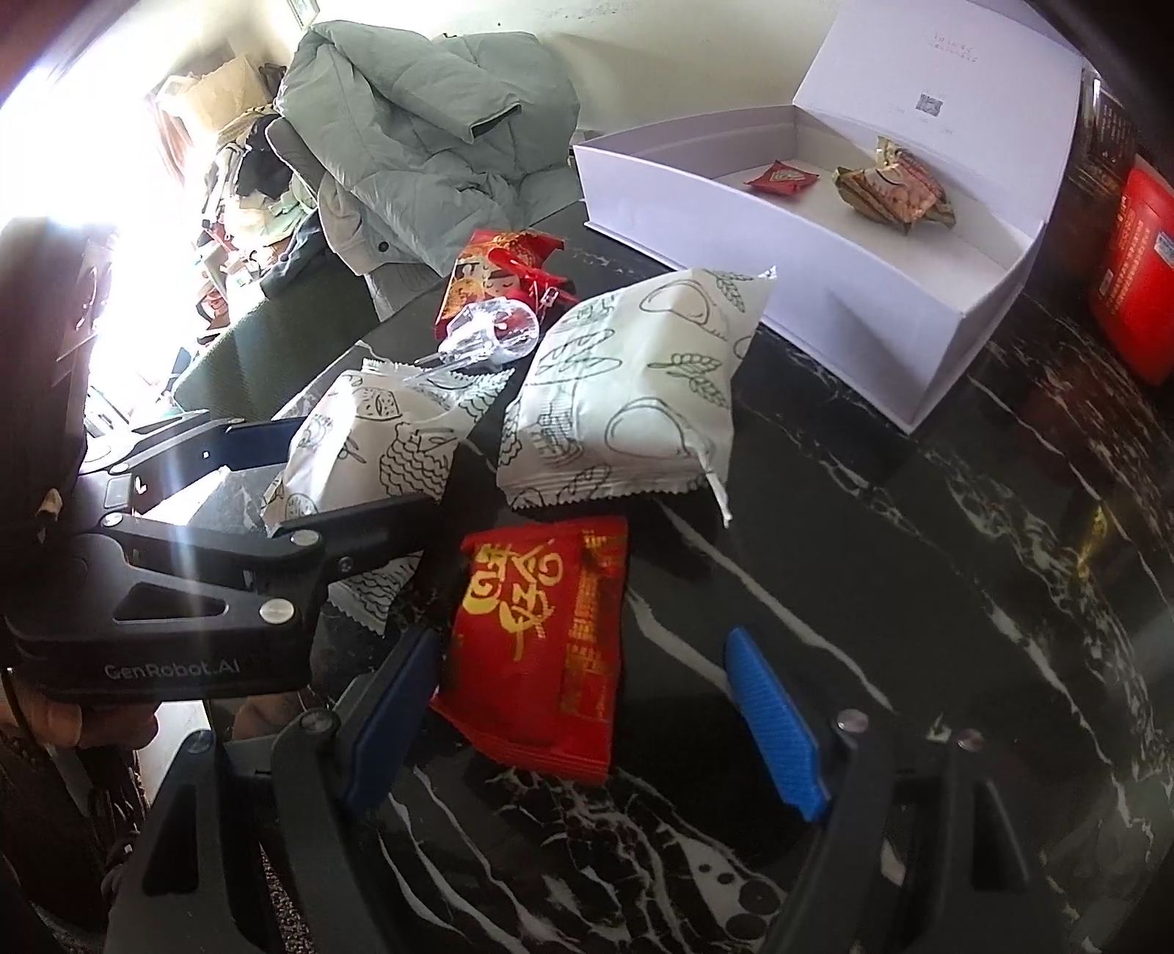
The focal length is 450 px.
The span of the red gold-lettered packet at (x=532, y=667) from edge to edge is 4.5 centimetres.
